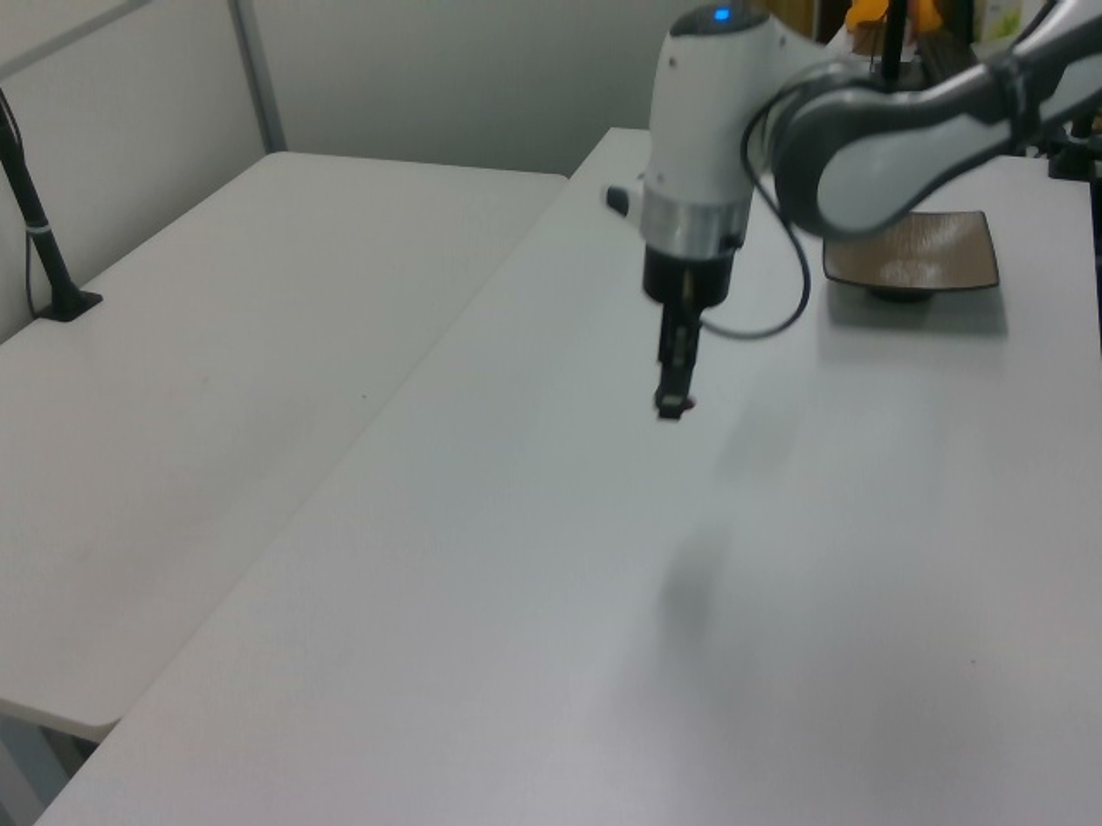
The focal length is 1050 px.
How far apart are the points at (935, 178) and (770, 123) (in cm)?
12.9
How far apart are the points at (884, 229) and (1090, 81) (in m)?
0.159
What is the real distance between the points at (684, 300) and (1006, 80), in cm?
28.7
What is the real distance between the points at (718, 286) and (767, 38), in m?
0.202
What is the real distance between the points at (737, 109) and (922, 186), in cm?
14.2
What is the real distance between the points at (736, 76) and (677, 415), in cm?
32.3
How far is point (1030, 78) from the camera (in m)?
0.688
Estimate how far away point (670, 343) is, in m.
0.890
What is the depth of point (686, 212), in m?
0.809
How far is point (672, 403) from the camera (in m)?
0.943
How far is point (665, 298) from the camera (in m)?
0.870
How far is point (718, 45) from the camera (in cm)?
73.5
